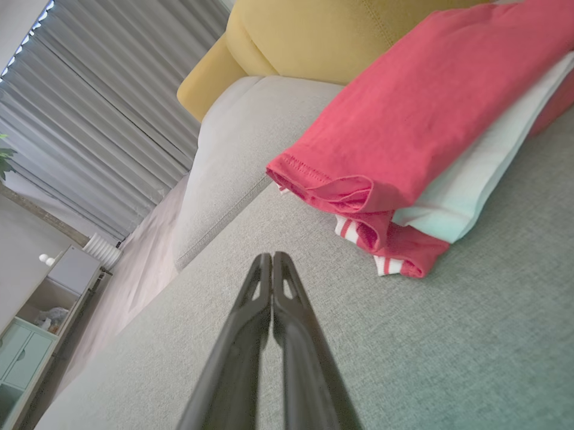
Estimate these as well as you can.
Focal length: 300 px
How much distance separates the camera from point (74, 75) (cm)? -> 304.6 cm
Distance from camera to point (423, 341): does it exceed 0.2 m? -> No
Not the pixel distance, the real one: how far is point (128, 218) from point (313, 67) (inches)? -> 142.2 in
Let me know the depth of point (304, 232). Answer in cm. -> 25.8 cm
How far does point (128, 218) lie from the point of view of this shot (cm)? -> 375.4 cm
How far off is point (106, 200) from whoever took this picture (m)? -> 3.605 m
